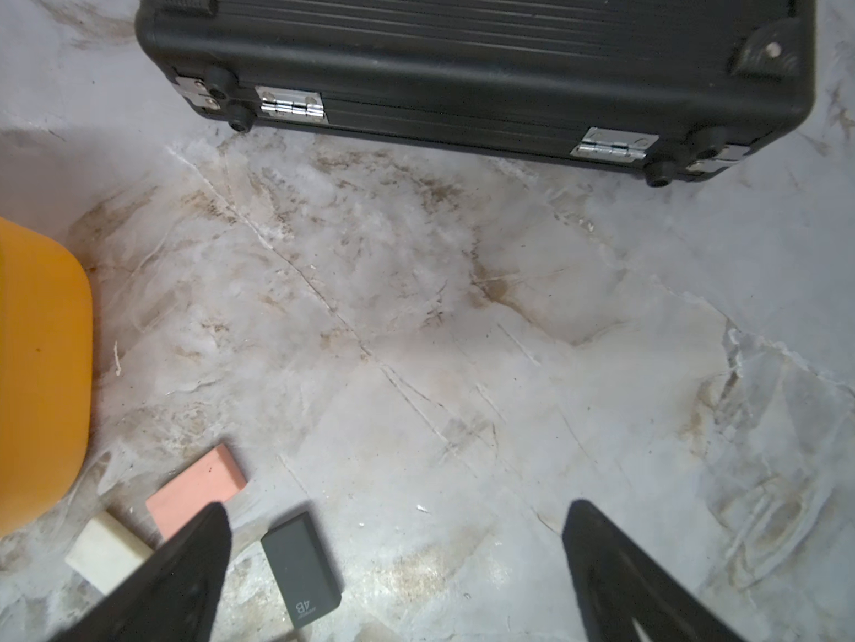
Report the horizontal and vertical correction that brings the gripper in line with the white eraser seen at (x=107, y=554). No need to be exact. Move the gripper 149 mm left and 100 mm down.
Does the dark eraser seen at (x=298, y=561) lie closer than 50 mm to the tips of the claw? no
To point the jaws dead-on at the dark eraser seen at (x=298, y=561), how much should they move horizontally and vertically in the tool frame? Aligning the claw with the dark eraser seen at (x=298, y=561) in the gripper's frame takes 51 mm left and 101 mm down.
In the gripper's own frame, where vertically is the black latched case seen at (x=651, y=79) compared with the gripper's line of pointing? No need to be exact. Move 99 mm up.
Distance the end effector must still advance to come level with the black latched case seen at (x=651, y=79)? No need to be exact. Looks like 117 mm.
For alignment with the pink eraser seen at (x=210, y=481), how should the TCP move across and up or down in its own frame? To line the gripper up with the pink eraser seen at (x=210, y=481) in its own frame, it should move 98 mm left and 72 mm down.
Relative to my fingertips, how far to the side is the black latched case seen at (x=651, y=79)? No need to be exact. From here, 104 mm right.
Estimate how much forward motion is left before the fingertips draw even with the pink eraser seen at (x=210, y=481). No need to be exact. About 72 mm along the axis.
